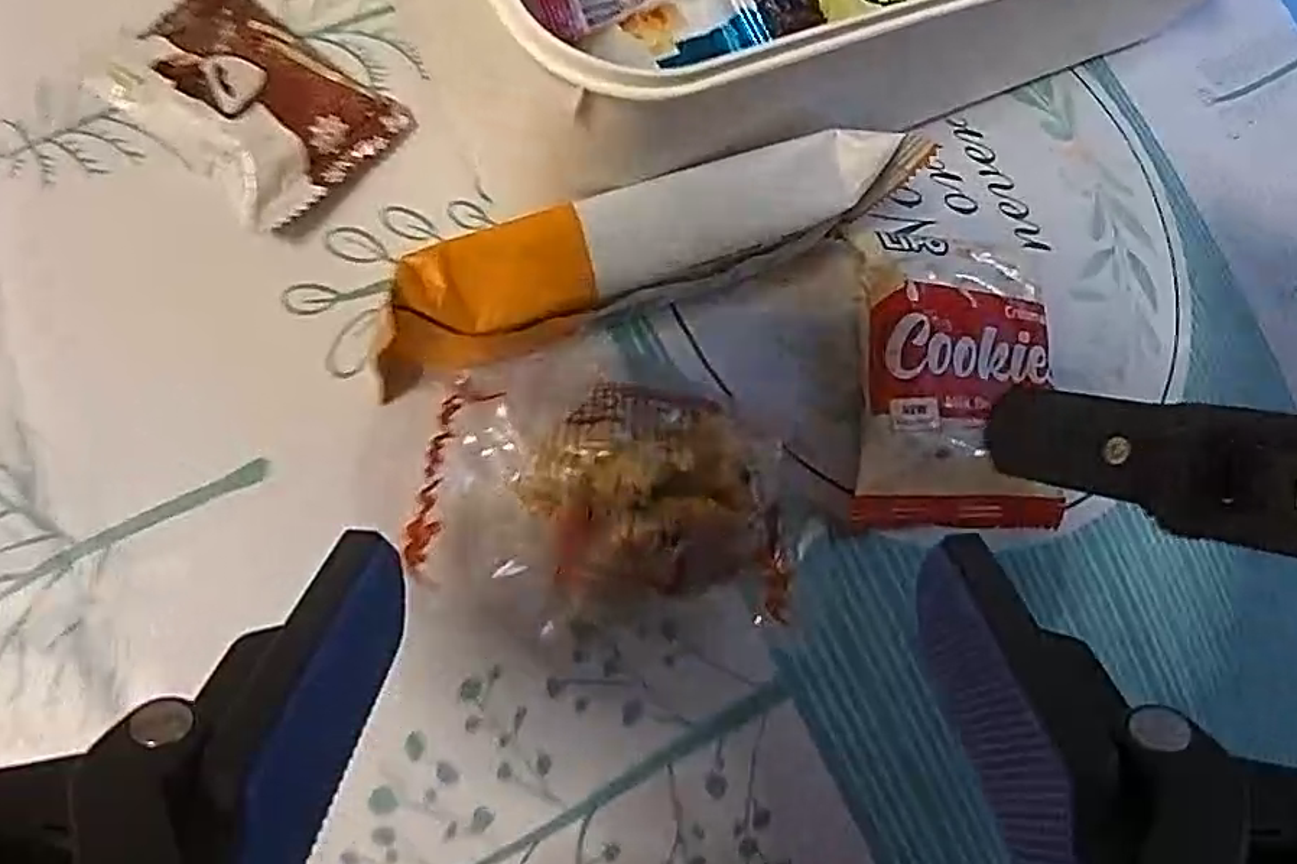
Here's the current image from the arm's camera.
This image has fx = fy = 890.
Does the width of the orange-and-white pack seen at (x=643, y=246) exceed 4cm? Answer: Nope.
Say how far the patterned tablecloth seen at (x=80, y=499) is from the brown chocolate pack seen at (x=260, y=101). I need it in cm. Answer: 11cm.
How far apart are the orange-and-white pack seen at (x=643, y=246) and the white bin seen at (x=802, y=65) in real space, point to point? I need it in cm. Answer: 5cm.
